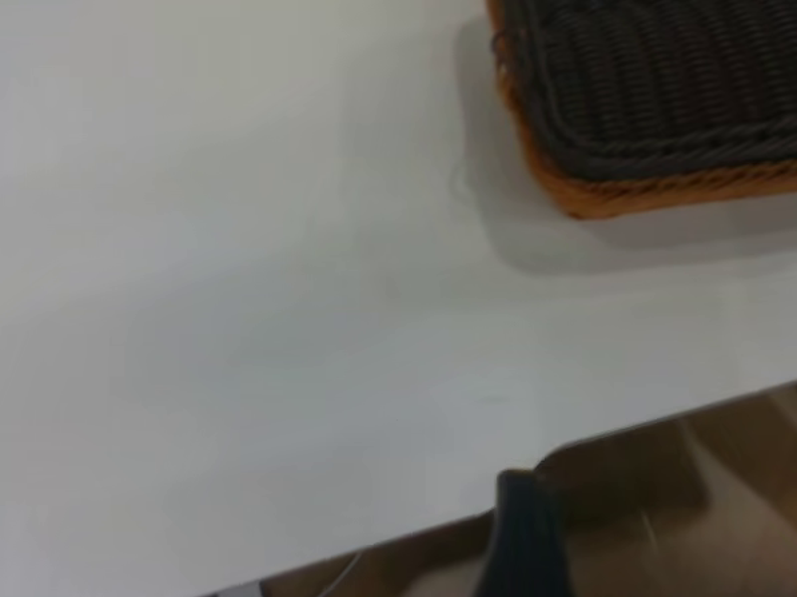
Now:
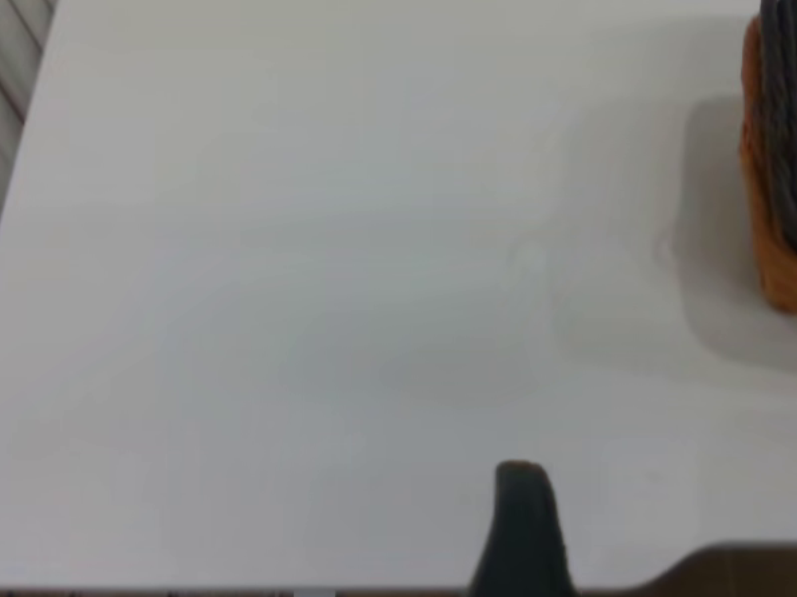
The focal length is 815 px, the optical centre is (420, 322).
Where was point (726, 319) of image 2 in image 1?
[528, 238]
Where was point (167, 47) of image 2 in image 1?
out of view
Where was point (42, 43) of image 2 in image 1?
out of view
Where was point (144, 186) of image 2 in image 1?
out of view
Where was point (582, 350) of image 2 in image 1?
[404, 302]
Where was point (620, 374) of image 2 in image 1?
[444, 316]
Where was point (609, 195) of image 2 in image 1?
[395, 141]
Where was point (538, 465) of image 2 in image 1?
[388, 424]
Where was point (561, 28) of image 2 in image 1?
out of view
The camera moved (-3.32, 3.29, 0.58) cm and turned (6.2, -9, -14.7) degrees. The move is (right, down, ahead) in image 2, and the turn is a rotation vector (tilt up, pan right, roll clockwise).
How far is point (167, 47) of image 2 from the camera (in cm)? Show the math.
In image 1: out of view, so can't triangulate
Depth ~ 60.9 cm
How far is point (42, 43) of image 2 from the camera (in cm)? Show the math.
In image 1: out of view, so can't triangulate
Depth ~ 70.3 cm
